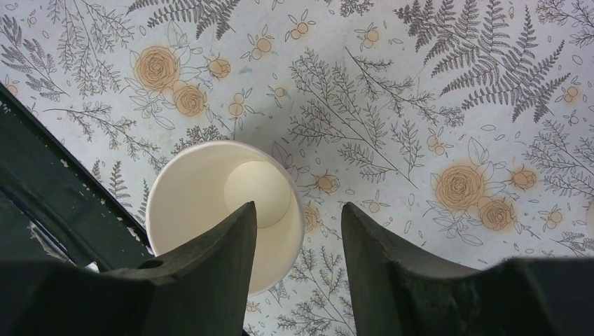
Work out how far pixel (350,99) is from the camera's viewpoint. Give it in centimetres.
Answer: 26.6 centimetres
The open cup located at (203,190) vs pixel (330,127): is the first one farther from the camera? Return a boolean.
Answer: False
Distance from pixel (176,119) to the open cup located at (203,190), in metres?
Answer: 0.094 metres
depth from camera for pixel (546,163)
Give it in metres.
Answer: 0.263 metres
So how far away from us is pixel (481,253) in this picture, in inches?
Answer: 10.7 inches
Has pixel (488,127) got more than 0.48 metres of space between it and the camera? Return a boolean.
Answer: False
